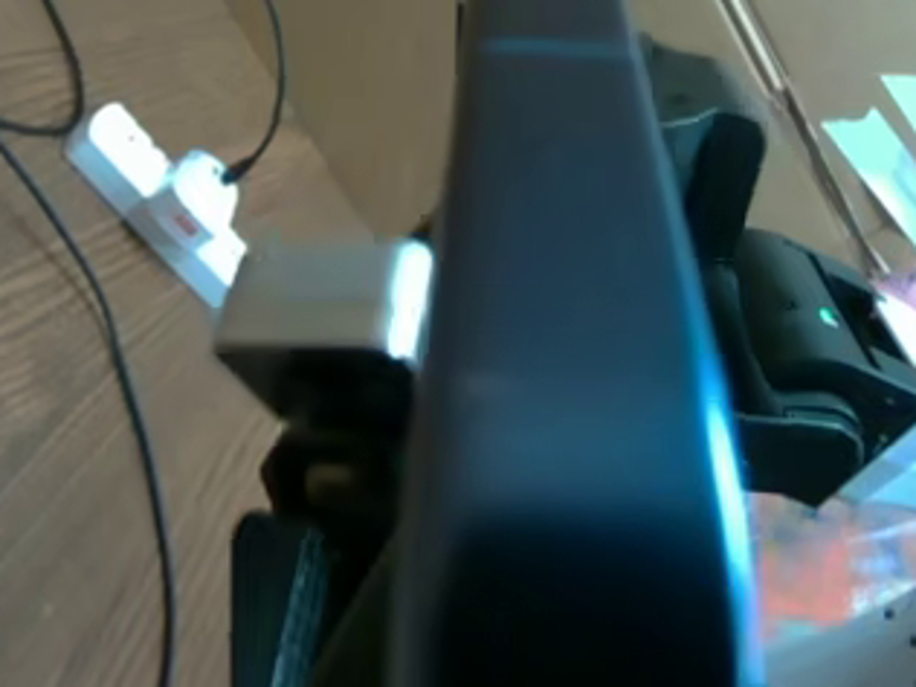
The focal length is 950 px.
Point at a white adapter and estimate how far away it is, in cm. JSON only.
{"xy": [172, 198], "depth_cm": 60.8}
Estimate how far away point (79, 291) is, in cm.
54.7
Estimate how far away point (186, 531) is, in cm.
52.9
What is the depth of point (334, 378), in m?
0.184
